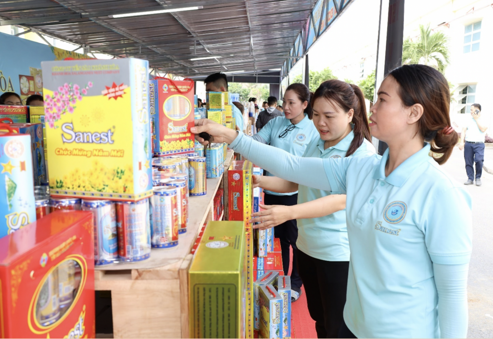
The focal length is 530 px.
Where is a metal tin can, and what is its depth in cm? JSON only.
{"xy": [103, 230], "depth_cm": 89.2}
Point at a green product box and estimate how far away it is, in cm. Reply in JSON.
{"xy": [219, 282], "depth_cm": 88.1}
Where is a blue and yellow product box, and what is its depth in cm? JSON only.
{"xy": [98, 128], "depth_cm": 90.2}
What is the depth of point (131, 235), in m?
0.903
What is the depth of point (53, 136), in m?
0.928
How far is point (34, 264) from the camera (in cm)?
73.7
